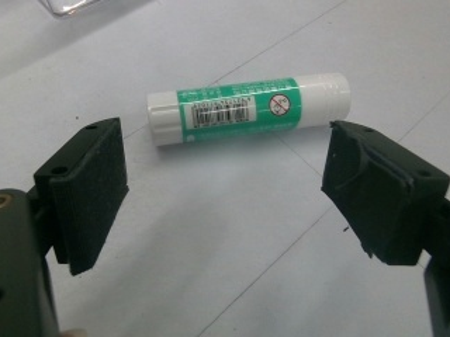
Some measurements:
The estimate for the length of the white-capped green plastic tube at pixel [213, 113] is 9.5 centimeters.
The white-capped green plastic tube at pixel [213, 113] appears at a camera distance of 13.7 centimeters.
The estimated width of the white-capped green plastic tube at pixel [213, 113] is 2.3 centimeters.
